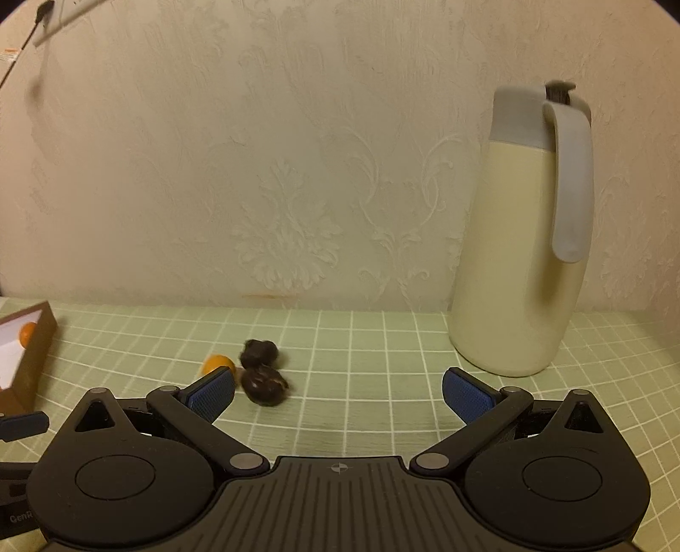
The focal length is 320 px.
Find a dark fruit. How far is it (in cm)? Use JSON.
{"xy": [263, 384], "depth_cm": 25.3}
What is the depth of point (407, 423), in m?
0.244
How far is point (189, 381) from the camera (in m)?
0.283
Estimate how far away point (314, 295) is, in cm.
41.1
